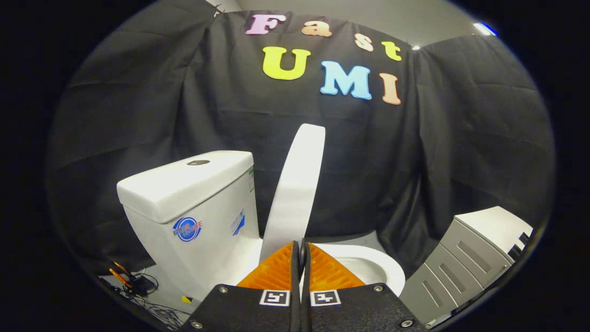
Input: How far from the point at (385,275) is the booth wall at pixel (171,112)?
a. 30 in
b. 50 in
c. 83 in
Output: b. 50 in
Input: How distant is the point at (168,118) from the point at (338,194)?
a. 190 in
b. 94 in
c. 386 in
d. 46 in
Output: d. 46 in
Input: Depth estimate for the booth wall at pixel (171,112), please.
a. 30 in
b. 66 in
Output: a. 30 in
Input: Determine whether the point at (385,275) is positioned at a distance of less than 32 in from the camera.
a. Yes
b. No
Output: a. Yes
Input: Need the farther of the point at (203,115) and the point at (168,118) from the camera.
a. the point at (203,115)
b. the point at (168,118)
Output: a. the point at (203,115)
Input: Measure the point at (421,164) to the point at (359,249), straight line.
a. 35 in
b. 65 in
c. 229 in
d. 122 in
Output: a. 35 in
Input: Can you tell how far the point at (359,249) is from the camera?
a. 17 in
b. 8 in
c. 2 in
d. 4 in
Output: a. 17 in
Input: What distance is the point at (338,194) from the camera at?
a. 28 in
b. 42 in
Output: b. 42 in
